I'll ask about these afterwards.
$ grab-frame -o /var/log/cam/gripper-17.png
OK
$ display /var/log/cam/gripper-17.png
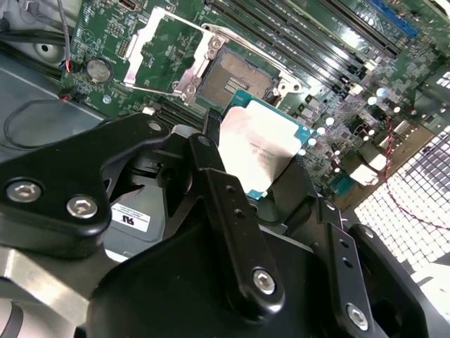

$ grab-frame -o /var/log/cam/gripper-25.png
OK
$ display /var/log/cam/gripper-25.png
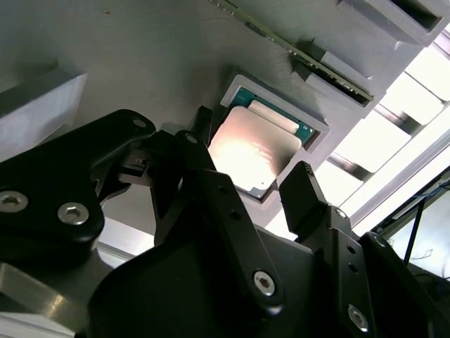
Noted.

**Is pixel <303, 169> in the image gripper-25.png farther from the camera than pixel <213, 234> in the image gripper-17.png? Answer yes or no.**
yes

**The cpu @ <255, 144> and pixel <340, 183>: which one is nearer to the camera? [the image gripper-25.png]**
cpu @ <255, 144>

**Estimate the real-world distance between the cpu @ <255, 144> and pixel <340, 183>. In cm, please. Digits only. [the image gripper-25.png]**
7.7

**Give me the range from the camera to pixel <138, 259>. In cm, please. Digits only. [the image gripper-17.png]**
6.5

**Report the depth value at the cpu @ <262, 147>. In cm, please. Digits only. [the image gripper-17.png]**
14.6

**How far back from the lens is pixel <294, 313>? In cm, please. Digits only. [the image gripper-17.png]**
6.9

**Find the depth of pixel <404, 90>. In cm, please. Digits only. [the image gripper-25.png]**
15.2

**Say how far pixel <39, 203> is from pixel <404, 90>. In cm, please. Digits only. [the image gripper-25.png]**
17.5

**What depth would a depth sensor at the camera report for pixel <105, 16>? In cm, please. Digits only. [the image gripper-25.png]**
13.0

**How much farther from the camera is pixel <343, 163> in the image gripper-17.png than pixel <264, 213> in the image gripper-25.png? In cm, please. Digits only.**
9.7

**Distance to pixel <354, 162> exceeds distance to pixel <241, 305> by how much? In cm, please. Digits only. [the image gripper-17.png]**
21.6

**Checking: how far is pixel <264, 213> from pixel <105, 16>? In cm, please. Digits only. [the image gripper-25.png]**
14.7

